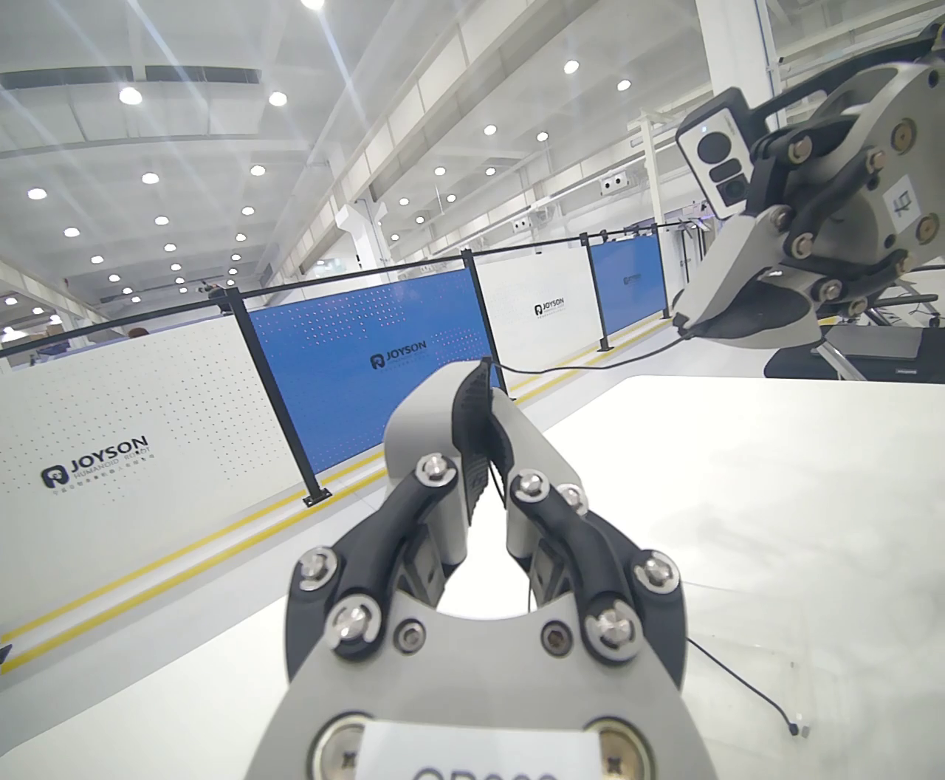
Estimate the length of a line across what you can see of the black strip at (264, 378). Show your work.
Real span ≈ 114.9 cm
Endpoints: (225, 291), (319, 500)
Span in pixels = sqrt((319 - 225)^2 + (500 - 291)^2) = 229 px
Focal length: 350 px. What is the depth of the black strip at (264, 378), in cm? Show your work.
Depth = focal length * real span / span in pixels = 350 * 114.9 / 229 = 175.6 cm
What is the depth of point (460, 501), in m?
0.093
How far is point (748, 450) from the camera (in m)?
0.398
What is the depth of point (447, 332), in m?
2.405
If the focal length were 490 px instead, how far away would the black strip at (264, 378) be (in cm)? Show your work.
Depth = focal length * real span / span in pixels = 490 * 114.9 / 229 = 245.9 cm
